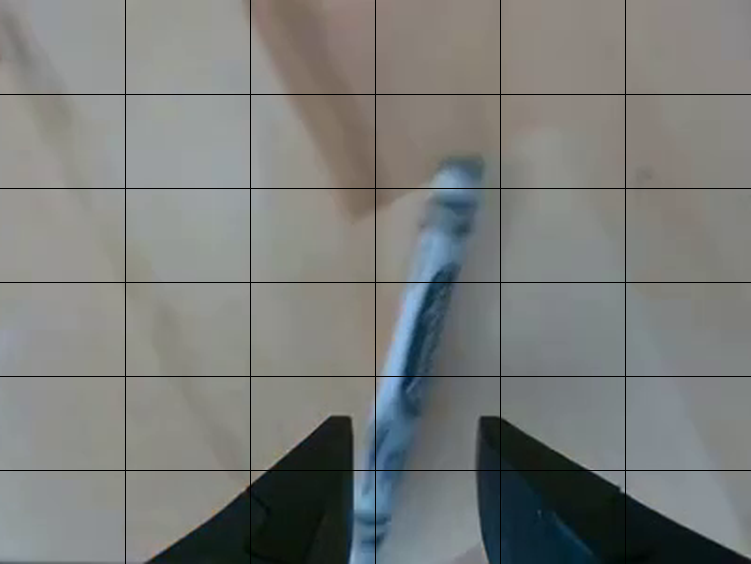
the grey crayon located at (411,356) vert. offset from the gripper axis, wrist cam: up 1.2 centimetres
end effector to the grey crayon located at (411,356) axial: 1.5 centimetres
